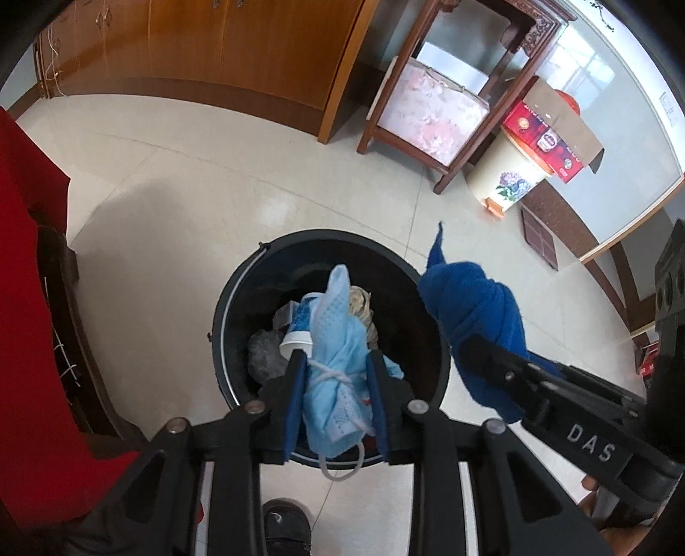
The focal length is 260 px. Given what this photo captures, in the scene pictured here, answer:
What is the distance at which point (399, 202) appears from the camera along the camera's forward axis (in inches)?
27.30

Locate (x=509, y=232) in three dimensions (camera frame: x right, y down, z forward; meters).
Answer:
(0.676, -0.228, 0.827)

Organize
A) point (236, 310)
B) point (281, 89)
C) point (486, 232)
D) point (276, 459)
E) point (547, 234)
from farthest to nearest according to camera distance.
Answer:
point (547, 234), point (486, 232), point (281, 89), point (236, 310), point (276, 459)

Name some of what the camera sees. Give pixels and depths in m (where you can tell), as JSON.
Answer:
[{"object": "cream floral pedal bin", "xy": [509, 175], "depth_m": 0.676}, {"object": "red box", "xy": [549, 135]}, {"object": "floral cushion", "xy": [433, 112], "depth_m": 0.552}, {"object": "black round trash bin", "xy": [233, 299], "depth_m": 0.226}, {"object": "black shoe", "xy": [286, 525]}, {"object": "light blue face mask", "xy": [334, 308], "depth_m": 0.111}]

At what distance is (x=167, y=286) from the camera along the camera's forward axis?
0.44m

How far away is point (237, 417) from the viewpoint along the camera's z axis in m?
0.07

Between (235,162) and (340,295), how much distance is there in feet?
2.15

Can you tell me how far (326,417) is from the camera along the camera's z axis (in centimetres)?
9.1

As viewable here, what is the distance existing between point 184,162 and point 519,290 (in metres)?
1.10

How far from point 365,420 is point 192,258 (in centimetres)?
50.2

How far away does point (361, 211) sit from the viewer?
641 mm

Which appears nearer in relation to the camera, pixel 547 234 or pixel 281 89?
pixel 281 89

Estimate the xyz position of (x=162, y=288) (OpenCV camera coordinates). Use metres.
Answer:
(-0.337, -0.004, 0.435)

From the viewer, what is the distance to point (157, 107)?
633mm

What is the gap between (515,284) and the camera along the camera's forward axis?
719mm

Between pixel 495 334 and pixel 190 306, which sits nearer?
pixel 495 334

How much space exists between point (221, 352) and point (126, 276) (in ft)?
1.34

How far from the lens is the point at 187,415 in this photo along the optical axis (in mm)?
363
